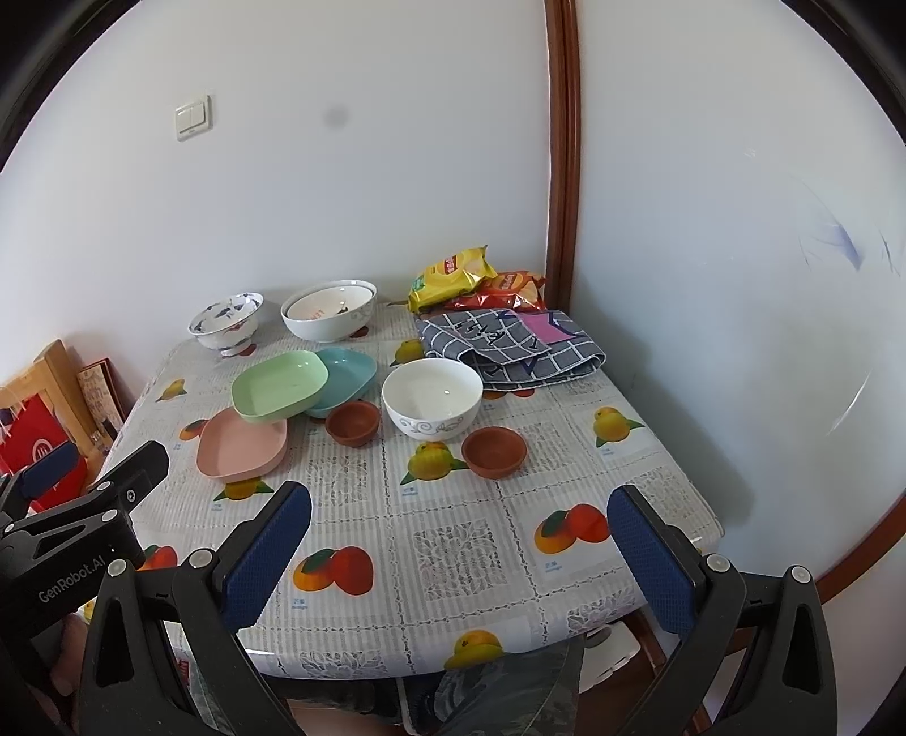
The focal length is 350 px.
- The blue bowl at (350, 369) and the white bowl at (432, 397): which of them is farther from the lens? Answer in a sentence.
- The blue bowl is more distant.
- Looking at the white bowl at (432, 397), how wide is it? Tell me briefly.
- Close to 0.121 m.
